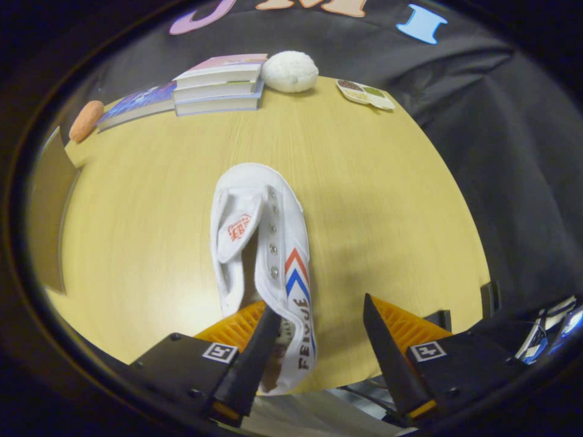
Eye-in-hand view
Operator: How do the spot at pixel [298, 277] and the spot at pixel [353, 284] compare, which is closer to the camera?
Robot: the spot at pixel [298, 277]
Operator: please estimate depth for the spot at pixel [300, 169]
I need it in cm.
Robot: 27.8 centimetres
Operator: What depth would a depth sensor at the camera report for the spot at pixel [436, 162], in cm?
Robot: 35.6 centimetres
Operator: What distance separates the spot at pixel [329, 366] from the camera, in cm?
Robot: 14.9 centimetres
